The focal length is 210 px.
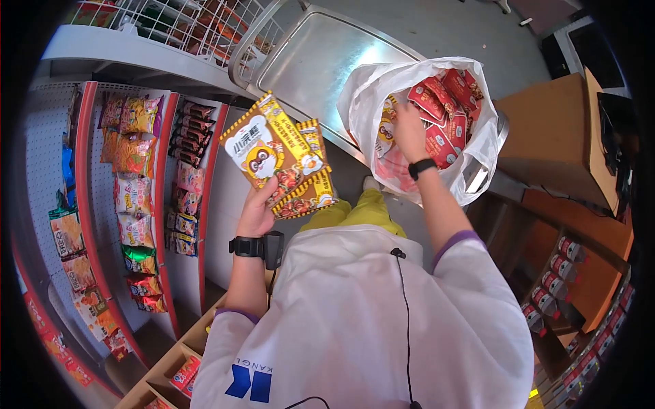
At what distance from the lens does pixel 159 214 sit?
0.576 meters

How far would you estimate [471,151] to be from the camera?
0.379 metres

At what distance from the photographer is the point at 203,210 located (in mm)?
865

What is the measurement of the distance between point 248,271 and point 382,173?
35.9 cm

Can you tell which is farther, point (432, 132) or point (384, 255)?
point (432, 132)

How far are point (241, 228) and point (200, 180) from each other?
2.093ft

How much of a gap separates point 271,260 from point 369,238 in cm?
18.1

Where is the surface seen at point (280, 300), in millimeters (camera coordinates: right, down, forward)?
(-82, 171, 324)

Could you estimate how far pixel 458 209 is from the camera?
12.38 inches

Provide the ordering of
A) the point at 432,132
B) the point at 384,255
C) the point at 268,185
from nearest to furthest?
the point at 384,255 < the point at 268,185 < the point at 432,132

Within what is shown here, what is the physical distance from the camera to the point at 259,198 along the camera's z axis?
1.076 feet

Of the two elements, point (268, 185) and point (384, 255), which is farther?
point (268, 185)

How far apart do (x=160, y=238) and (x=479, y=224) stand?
5.247 feet

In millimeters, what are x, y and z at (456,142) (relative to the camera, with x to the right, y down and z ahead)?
(348, -158, 475)

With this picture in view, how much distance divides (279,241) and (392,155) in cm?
38.8

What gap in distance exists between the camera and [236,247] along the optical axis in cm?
33.8

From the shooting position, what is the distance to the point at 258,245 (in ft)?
1.175

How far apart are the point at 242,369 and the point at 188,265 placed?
3.406 feet

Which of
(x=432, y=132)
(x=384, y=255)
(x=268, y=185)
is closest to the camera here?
(x=384, y=255)

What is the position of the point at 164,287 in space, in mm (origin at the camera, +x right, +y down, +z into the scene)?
(-742, 396, 666)

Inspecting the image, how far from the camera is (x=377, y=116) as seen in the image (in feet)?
1.172

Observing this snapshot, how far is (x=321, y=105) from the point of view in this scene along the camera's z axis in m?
1.133

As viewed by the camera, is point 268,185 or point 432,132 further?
point 432,132
